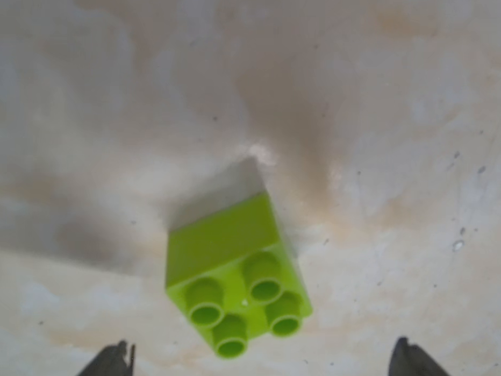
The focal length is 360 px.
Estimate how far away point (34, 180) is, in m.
0.09
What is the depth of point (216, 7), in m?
0.07
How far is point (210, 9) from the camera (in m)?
0.07
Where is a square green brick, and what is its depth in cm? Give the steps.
Pixel: (236, 285)
Edges: (205, 216), (255, 336)
Apparent size = √((255 - 205)² + (336 - 216)²) = 130 px
Actual size ≈ 3.5 cm
Depth = focal length × actual size / apparent size = 360 × 3.5 / 130 = 9.7 cm
